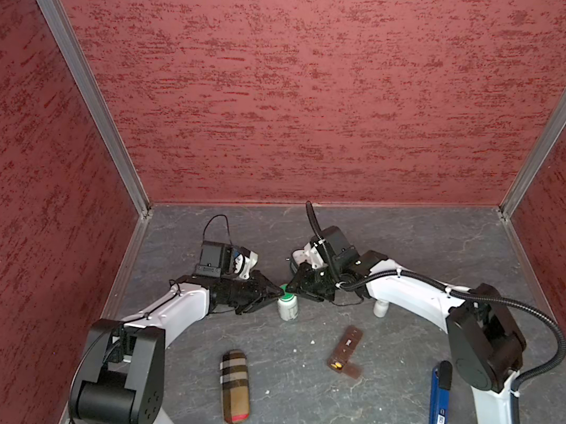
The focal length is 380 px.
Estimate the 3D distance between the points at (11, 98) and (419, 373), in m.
1.025
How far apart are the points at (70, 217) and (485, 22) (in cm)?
104.5
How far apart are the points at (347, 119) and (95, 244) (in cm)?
74.8
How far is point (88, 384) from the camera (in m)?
0.471
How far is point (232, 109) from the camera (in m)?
1.001
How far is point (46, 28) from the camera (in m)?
0.820
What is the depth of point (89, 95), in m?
0.953
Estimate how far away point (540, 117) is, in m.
1.024
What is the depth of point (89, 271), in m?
0.986
